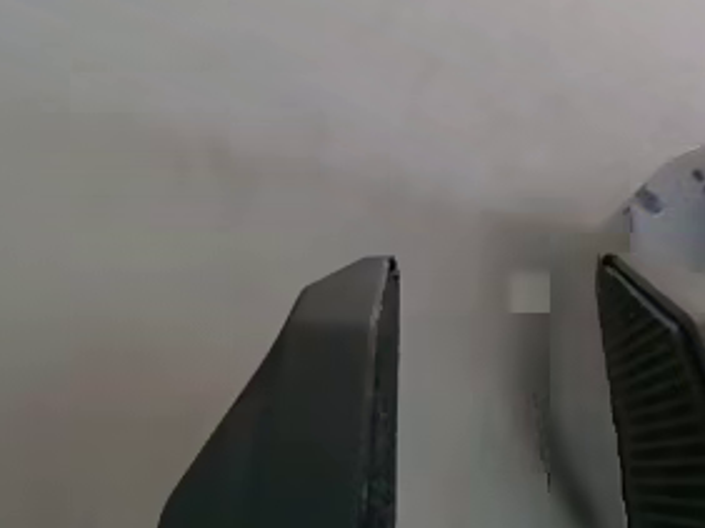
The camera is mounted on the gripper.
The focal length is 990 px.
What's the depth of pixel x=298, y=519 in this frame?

About 6.5 centimetres

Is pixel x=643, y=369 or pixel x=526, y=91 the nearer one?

Pixel x=643, y=369

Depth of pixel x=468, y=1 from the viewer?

About 23.3 centimetres

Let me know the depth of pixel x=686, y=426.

About 7.3 centimetres

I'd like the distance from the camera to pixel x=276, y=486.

About 6.7 centimetres

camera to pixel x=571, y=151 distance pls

About 21.7 centimetres

